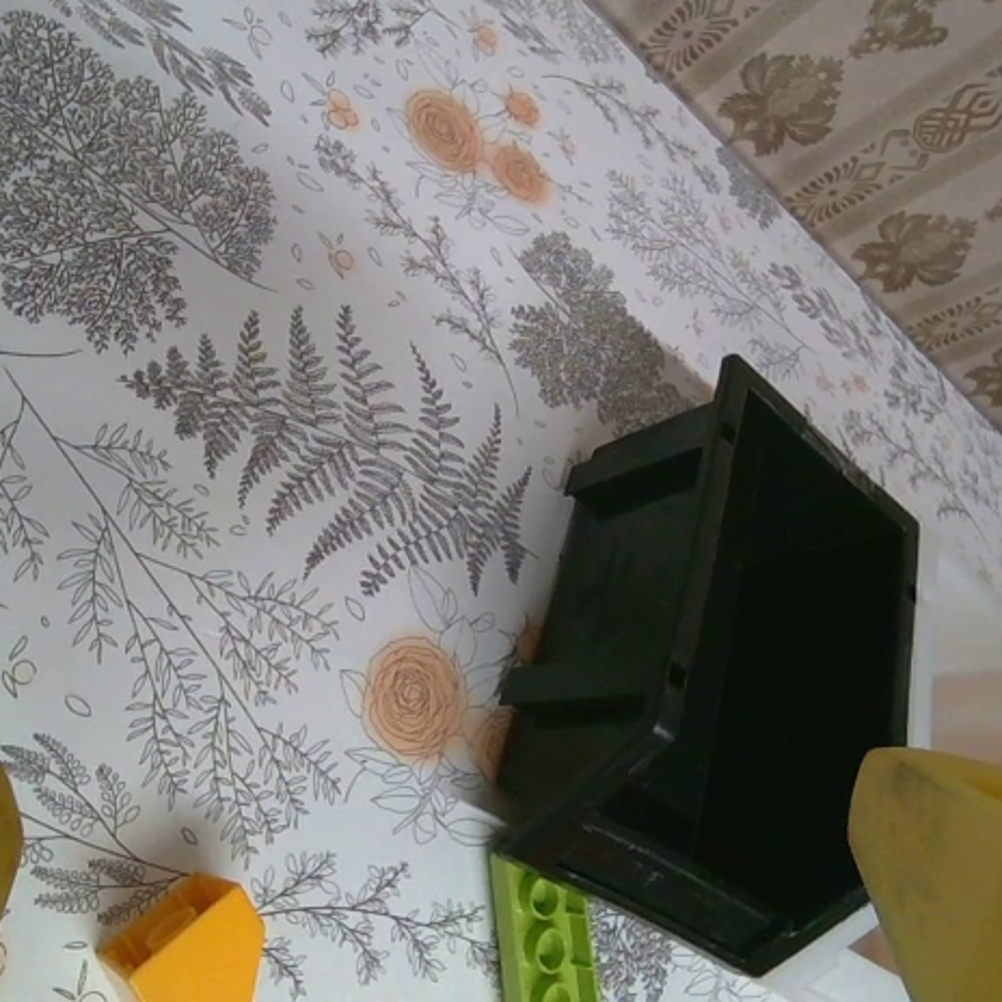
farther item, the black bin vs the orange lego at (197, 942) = black bin
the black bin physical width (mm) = 131
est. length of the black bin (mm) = 183
